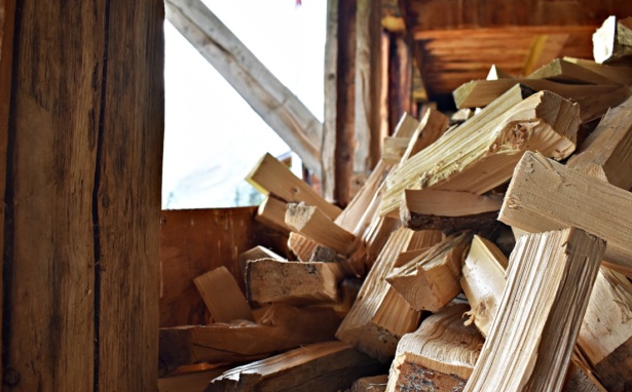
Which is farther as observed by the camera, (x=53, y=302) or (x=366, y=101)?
(x=366, y=101)

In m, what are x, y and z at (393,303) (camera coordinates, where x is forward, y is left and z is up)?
(2.03, -0.24, -0.33)

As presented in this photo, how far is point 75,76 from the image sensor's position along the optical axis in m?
1.50

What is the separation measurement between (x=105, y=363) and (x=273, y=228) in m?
1.72

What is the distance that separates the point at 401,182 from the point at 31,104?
50.0 inches

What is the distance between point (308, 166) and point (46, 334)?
9.70 ft

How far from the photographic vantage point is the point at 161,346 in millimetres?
2074

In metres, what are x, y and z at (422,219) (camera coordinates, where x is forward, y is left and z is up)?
(1.98, -0.32, -0.07)

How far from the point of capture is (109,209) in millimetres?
1613

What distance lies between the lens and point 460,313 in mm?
1965

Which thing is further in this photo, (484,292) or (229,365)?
(229,365)

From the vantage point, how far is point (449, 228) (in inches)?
81.5

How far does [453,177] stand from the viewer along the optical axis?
1914 mm

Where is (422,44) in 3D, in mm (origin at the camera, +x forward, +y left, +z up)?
(6804, -1112, 1578)

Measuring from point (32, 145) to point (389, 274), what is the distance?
1035 mm

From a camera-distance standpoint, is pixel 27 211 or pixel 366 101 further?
pixel 366 101

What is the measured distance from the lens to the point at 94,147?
156 cm

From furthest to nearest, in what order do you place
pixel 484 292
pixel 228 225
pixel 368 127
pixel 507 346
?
1. pixel 368 127
2. pixel 228 225
3. pixel 484 292
4. pixel 507 346

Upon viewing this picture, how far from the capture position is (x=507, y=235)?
2.07 metres

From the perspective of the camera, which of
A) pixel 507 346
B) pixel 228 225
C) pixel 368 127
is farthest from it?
pixel 368 127

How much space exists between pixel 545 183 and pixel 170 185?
1165 cm

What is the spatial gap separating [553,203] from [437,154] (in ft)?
2.31

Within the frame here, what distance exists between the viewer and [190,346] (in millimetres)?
2089
